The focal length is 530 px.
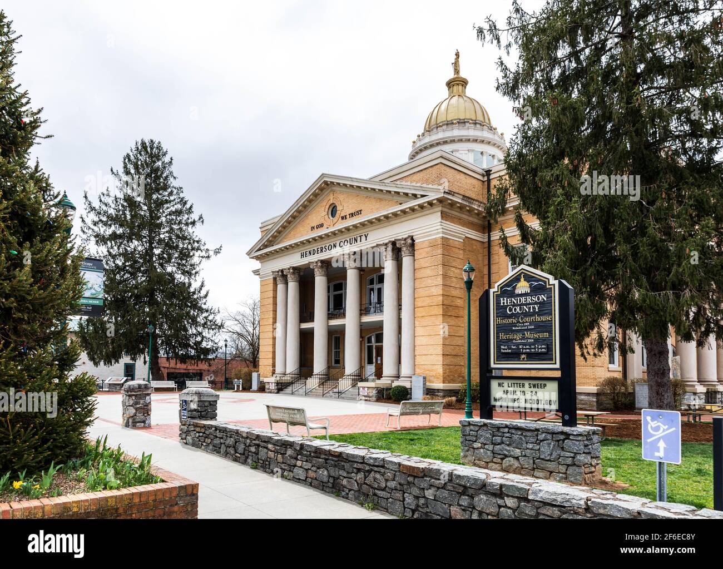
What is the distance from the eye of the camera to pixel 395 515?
648 cm

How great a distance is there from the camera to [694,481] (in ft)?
26.5

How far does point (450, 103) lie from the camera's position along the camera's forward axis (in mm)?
43969

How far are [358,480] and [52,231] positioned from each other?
483 centimetres

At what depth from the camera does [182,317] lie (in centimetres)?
4269

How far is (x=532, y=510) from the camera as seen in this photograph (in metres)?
5.16

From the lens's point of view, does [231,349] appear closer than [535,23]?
No

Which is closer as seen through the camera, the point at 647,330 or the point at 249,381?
the point at 647,330

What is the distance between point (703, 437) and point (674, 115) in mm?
8349

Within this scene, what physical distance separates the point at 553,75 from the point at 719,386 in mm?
24586

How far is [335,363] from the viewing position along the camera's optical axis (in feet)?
126

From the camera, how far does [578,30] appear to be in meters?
15.3

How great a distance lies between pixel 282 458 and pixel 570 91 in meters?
13.7

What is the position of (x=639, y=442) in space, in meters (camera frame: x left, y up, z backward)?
(-6.40, -3.63, -12.25)

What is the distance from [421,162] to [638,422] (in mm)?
16866

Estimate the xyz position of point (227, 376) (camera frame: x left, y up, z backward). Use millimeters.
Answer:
(16584, -11331, -65812)

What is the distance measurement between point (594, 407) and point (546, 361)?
53.9 ft

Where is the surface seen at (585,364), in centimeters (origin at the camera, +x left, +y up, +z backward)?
(-986, -350, -2348)

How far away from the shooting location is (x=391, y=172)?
30.7 meters

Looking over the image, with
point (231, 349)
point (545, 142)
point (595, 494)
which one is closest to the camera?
point (595, 494)

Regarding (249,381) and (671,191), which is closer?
(671,191)

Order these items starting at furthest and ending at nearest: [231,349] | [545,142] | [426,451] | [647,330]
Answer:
[231,349]
[545,142]
[647,330]
[426,451]

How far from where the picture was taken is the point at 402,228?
28.3m
